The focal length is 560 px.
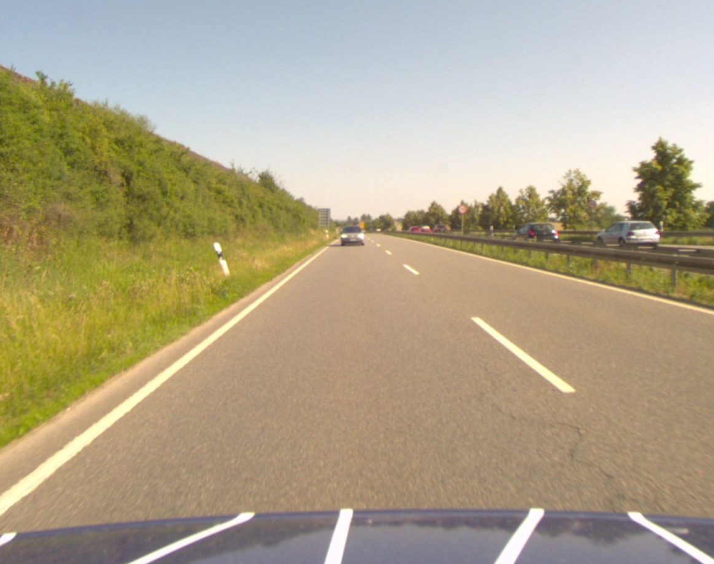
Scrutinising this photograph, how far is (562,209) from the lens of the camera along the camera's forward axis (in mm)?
57223

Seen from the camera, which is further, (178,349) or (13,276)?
(13,276)

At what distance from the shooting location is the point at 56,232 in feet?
43.0

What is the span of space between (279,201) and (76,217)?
41631 millimetres

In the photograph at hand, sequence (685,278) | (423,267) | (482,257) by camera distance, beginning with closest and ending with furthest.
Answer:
1. (685,278)
2. (423,267)
3. (482,257)

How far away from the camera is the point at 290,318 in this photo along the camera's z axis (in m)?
10.1

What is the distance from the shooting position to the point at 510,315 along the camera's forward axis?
9.88 m

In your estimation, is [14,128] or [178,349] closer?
[178,349]

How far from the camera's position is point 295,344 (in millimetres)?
8073

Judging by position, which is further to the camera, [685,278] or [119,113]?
[119,113]

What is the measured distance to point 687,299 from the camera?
447 inches

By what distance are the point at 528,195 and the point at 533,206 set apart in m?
3.10

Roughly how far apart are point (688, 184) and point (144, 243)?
124 ft

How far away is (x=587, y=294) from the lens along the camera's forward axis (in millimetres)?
12115

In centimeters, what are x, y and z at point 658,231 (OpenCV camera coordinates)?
(1378, -238, 2580)

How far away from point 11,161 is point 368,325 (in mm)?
8884

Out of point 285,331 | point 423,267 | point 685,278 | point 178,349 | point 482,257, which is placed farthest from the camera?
point 482,257

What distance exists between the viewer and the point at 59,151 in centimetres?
1516

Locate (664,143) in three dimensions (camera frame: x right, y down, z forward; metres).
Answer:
(22.19, -10.11, 40.22)

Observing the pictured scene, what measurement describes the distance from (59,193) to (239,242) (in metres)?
17.9

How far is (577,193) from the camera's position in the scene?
54.8 metres

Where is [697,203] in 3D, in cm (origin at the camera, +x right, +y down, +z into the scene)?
(2435, -570, 4028)

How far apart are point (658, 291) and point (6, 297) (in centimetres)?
1279
